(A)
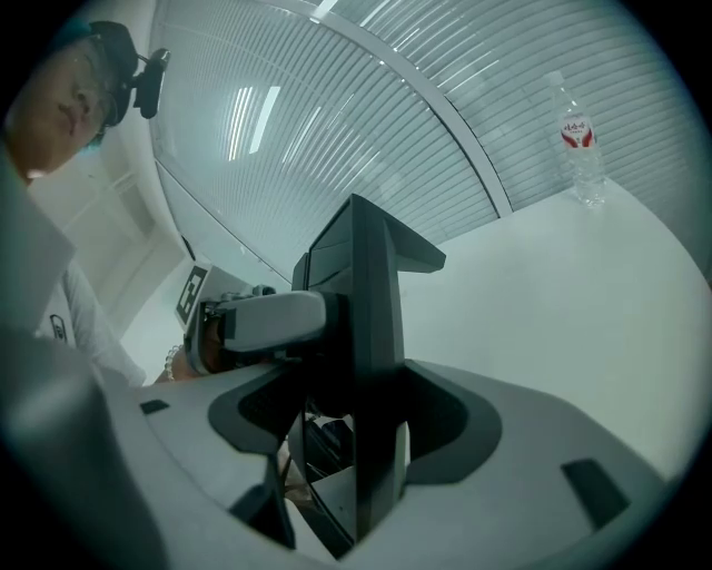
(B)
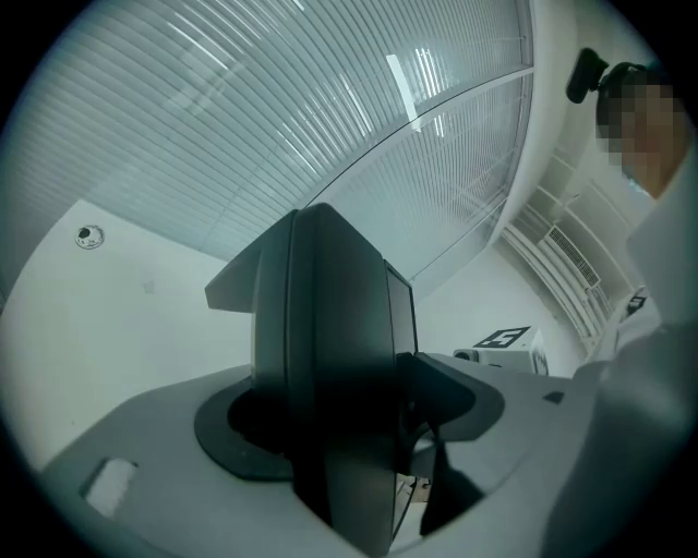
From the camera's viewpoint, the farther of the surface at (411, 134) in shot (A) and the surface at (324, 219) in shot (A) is the surface at (324, 219) in shot (A).
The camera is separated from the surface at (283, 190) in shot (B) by 40.3 cm.
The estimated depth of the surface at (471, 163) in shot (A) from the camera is 29.2 cm.
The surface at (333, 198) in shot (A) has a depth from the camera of 51.4 cm.
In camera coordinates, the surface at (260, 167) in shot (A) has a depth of 50.1 cm.
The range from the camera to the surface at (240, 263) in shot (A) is 118.7 cm.
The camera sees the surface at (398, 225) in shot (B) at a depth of 74.8 cm.
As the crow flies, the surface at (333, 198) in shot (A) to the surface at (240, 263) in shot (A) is 108.9 cm.
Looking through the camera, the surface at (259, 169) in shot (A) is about 50.8 cm away.
